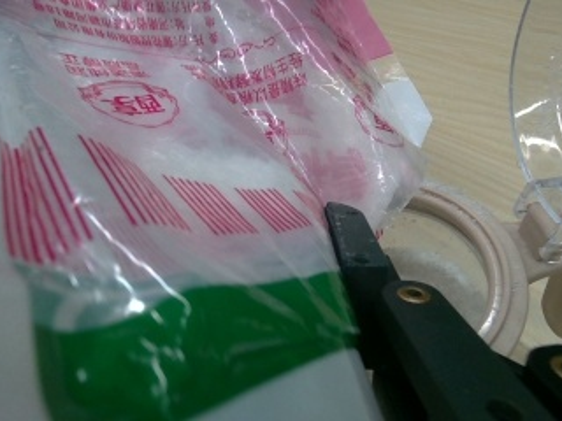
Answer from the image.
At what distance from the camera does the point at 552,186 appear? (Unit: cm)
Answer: 10.1cm
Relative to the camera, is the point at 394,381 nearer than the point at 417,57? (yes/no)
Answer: Yes
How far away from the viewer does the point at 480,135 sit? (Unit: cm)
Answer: 26.5cm
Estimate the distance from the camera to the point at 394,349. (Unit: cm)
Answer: 6.2cm
